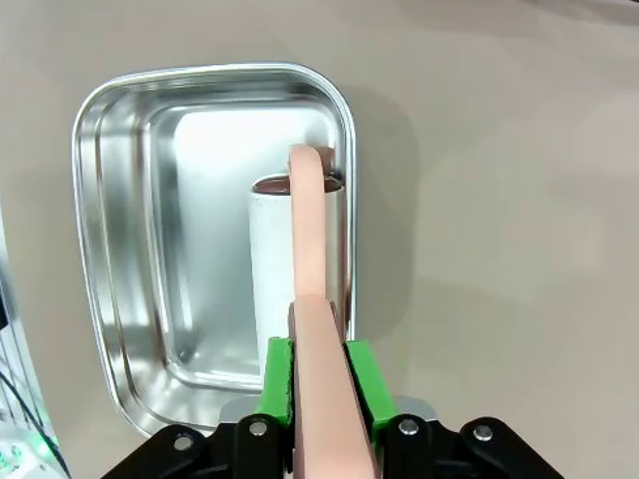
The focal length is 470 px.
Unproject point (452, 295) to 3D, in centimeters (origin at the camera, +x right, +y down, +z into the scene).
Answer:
(7.0, 2.9, 24.2)

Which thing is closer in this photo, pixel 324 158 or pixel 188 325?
pixel 324 158

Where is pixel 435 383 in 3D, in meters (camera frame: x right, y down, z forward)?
(0.066, 0.082, 0.257)

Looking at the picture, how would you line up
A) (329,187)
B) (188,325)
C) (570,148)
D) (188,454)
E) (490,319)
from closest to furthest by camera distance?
(188,454), (329,187), (570,148), (490,319), (188,325)

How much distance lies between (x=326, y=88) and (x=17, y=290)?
263mm

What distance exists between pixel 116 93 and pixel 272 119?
0.078 m

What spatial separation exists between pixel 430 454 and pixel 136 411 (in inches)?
7.56

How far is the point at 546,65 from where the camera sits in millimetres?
206

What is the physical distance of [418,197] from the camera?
9.17 inches

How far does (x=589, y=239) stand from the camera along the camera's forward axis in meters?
0.223

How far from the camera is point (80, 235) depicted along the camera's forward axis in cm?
20.2

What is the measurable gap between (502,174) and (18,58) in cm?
29.7

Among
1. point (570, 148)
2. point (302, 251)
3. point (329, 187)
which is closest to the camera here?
point (302, 251)

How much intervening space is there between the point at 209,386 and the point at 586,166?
0.244 m

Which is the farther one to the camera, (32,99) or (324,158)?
(32,99)

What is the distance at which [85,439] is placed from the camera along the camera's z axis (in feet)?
1.033

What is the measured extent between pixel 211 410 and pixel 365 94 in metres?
0.189

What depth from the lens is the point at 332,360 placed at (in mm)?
130

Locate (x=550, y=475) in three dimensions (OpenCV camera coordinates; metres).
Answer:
(0.048, 0.050, 0.083)

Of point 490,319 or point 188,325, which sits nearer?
point 490,319

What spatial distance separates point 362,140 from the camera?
231mm

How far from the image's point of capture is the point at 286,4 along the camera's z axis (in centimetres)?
21.9

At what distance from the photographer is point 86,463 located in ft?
1.061
